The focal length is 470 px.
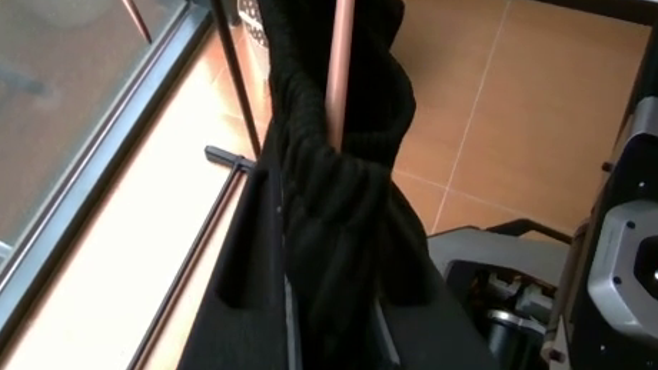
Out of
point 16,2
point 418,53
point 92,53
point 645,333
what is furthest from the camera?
point 418,53

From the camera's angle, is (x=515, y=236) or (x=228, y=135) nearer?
(x=515, y=236)

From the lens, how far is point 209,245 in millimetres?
1310

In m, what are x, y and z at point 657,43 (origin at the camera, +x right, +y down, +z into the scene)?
(0.379, -0.165, 0.587)

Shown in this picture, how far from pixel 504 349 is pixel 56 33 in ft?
4.264

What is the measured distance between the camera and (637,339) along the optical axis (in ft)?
1.495

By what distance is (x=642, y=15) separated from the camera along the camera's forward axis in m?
1.671

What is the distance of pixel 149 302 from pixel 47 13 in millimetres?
791

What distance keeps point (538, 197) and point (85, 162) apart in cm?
135.6

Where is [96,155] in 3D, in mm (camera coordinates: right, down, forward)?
(-726, -94, 1389)

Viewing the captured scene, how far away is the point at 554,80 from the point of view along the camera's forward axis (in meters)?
1.598

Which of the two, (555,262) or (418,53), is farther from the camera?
(418,53)

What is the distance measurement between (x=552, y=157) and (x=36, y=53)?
4.809ft

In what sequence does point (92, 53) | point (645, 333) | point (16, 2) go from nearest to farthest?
point (645, 333)
point (16, 2)
point (92, 53)

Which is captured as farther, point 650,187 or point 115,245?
point 115,245

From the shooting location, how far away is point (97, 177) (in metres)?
1.353

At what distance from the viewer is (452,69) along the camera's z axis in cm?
163.1

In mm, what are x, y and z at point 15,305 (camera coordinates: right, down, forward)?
(-853, 328, 1177)

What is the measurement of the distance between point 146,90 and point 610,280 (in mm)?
1416

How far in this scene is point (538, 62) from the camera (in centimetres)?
163.6

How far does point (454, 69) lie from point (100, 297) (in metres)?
1.327

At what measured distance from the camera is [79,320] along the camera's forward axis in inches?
47.88

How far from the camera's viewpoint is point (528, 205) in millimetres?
1408
